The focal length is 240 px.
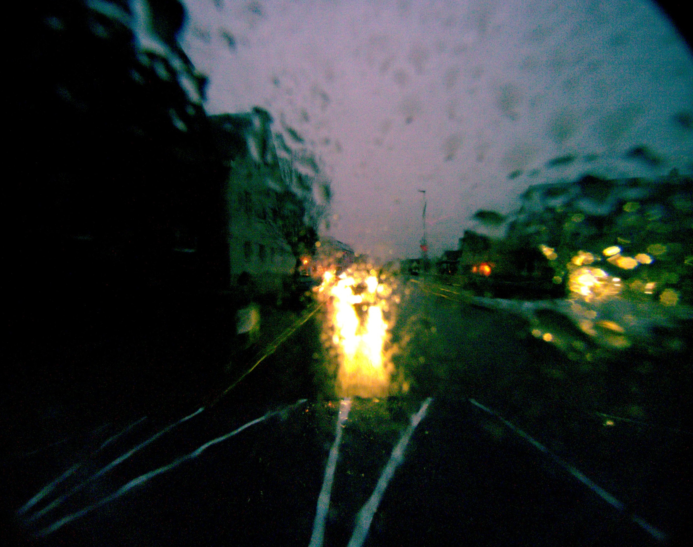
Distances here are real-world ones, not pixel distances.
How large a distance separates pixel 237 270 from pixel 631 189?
32.9 metres

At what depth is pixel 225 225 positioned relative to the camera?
12174mm

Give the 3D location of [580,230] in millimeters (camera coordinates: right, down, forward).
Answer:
(23619, -4699, 24738)

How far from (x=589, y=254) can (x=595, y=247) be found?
98 cm

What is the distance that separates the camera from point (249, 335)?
4.19 meters

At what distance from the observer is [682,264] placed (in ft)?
61.6

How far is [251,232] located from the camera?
47.7 ft

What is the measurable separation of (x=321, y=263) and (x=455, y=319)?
227 feet

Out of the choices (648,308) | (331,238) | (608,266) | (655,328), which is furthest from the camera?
(331,238)

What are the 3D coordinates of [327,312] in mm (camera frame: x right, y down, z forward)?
(-913, 1581, 10763)

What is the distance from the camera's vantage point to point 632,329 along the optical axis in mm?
6145

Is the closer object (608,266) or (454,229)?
(454,229)

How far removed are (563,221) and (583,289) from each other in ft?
59.1

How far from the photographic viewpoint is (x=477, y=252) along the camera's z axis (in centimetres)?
5947

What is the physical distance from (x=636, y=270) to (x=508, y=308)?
1741cm

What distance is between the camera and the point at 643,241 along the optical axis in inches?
753

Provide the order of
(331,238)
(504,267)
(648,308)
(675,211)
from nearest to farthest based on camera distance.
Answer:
(648,308) < (675,211) < (504,267) < (331,238)

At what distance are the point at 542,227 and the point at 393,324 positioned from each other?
32.8 metres

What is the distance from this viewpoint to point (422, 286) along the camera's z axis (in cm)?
2131

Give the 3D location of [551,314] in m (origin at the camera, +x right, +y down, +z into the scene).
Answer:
(7.31, 1.37, 8.72)

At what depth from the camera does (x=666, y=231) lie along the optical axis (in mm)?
18771

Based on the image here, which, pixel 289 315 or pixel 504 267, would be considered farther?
pixel 504 267

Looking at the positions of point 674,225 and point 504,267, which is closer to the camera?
point 674,225
